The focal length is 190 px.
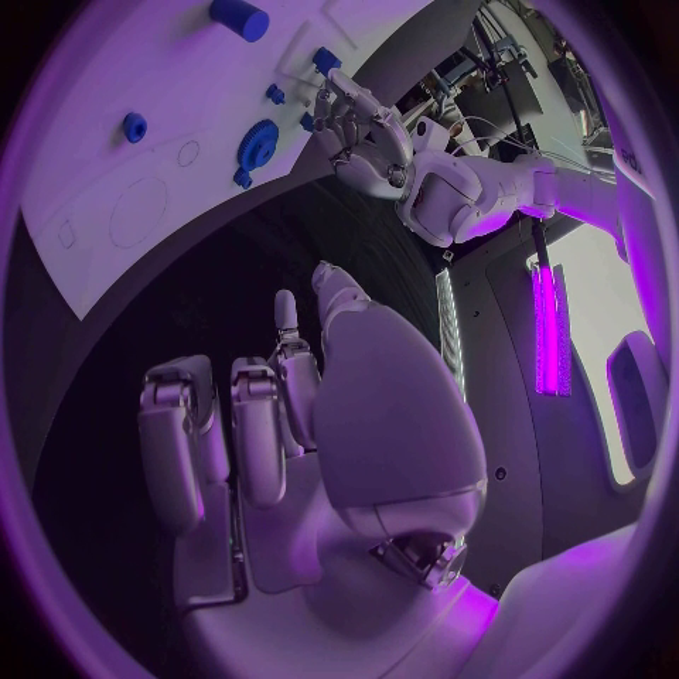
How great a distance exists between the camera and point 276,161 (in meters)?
0.259

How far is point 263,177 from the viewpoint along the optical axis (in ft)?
0.868

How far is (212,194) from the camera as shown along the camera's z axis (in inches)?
7.36

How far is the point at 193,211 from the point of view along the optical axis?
17.5cm

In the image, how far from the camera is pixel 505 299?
143.6cm

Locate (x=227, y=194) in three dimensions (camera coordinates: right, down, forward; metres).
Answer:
(-0.153, -0.165, 0.214)

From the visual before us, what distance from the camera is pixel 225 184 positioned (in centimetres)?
19.5

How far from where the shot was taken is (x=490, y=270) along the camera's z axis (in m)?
1.773

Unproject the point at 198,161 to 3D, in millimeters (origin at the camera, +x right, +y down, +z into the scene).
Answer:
(-136, -142, 129)

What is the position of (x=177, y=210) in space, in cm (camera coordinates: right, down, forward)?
(-17.3, -11.4, 14.7)

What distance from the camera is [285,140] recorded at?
22.7 centimetres

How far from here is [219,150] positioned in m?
0.142
